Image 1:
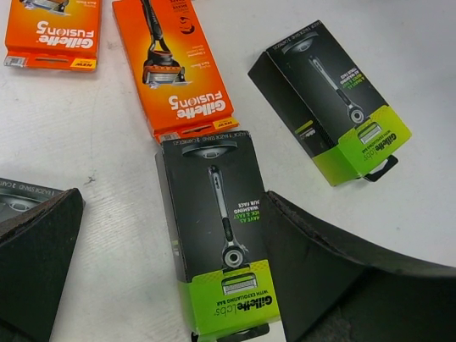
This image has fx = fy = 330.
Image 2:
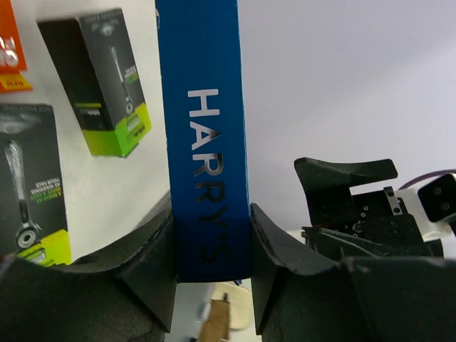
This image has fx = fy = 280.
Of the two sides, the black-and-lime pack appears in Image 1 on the right.
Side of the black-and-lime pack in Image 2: left.
